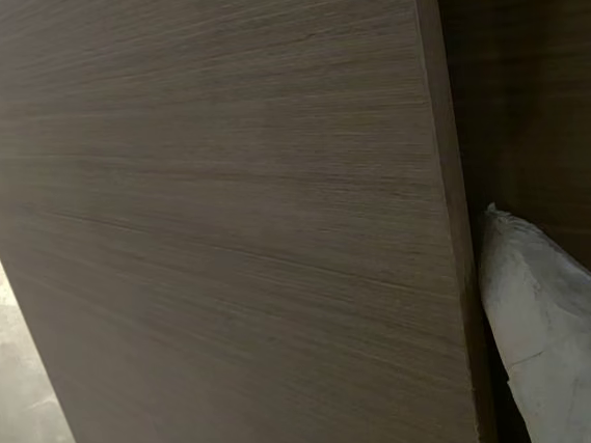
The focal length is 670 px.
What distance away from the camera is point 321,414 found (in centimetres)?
16.3

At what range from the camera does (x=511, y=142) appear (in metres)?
0.120

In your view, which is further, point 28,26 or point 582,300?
point 28,26

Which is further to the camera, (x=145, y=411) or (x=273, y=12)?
(x=145, y=411)

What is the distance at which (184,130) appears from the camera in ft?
0.505

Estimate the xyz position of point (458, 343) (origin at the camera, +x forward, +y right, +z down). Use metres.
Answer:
(0.124, 0.028, 0.022)

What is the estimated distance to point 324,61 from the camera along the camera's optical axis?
0.392 ft

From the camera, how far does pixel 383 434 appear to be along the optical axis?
0.490ft

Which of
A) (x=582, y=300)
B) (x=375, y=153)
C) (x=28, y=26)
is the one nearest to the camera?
(x=582, y=300)

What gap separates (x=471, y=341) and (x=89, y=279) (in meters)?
0.146

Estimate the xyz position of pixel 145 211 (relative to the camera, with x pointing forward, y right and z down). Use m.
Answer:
(0.181, -0.041, -0.003)

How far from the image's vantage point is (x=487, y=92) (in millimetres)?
119

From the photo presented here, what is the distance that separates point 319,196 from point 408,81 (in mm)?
31

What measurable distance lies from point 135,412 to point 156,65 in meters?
0.151

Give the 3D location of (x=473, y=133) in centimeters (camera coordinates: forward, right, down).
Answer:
(12.0, 2.8, -1.4)

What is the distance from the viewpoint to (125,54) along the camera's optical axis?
158 millimetres

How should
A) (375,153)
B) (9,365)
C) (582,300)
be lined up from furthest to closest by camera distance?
(9,365) > (375,153) > (582,300)

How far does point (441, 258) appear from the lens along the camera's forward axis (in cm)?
11.9

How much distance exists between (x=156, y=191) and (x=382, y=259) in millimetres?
70

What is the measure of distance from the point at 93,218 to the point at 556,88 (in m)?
0.138

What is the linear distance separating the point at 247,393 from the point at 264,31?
0.330 feet

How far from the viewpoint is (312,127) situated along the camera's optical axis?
5.01 inches
